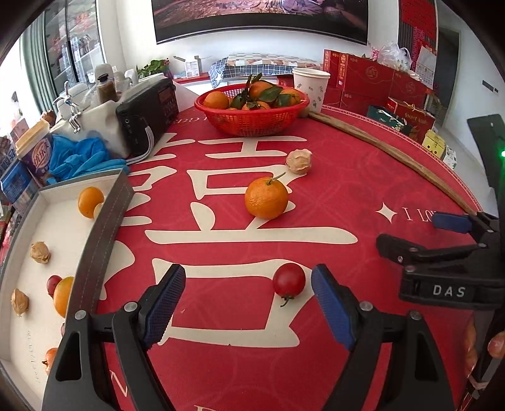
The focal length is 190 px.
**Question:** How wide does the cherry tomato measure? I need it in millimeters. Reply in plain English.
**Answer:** Roughly 23 mm.

